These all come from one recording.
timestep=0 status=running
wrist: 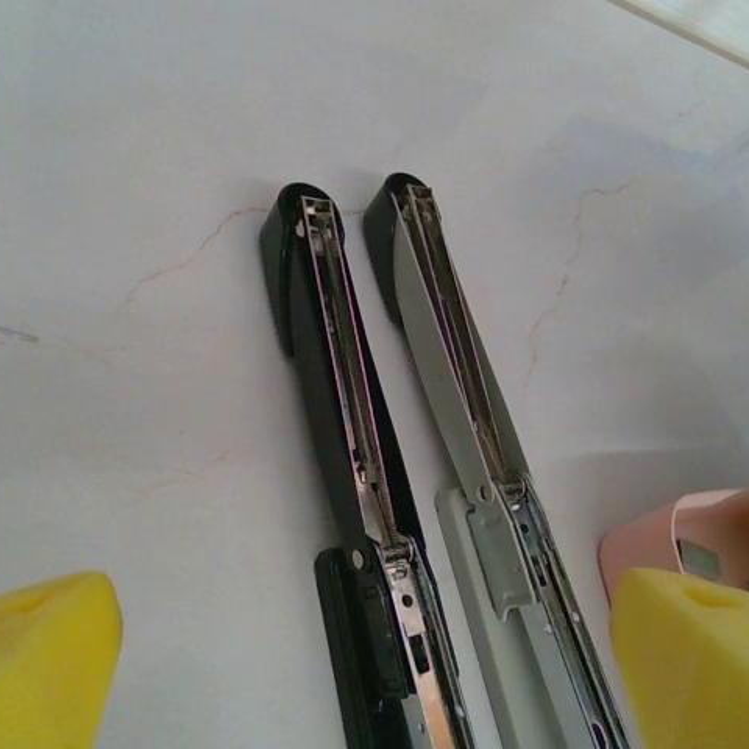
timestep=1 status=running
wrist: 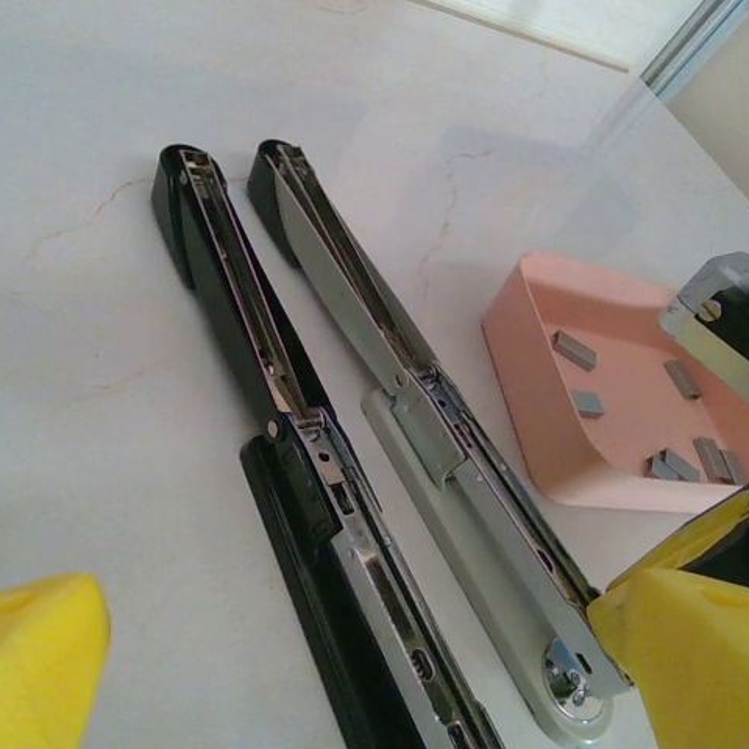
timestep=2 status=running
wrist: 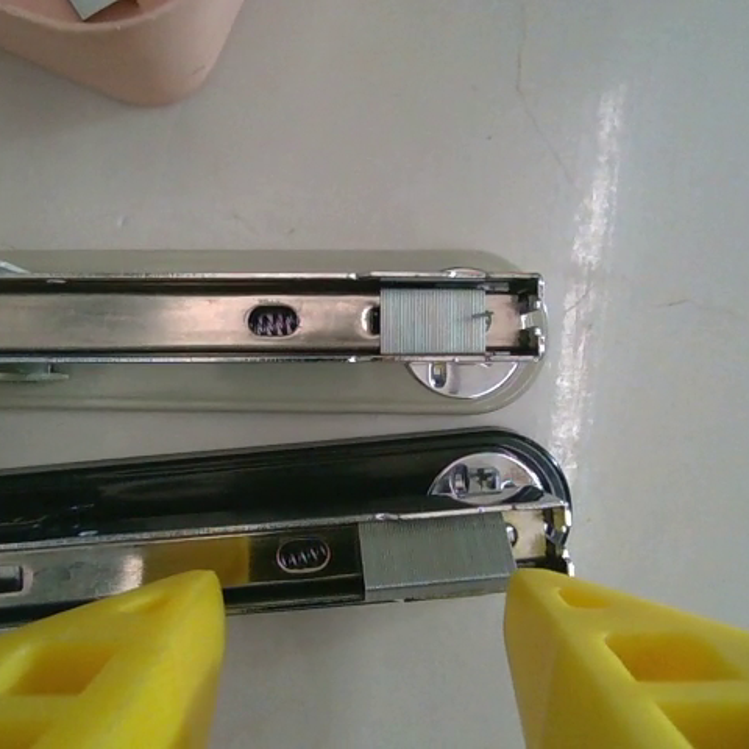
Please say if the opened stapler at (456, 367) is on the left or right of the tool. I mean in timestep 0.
Right

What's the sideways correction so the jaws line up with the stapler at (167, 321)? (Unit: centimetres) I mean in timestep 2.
Left: 3.5cm

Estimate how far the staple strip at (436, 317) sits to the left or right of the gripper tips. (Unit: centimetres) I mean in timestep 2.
Right: 1.3cm

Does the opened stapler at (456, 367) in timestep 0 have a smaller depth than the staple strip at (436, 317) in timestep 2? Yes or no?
No

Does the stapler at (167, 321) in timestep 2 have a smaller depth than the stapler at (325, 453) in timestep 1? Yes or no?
Yes

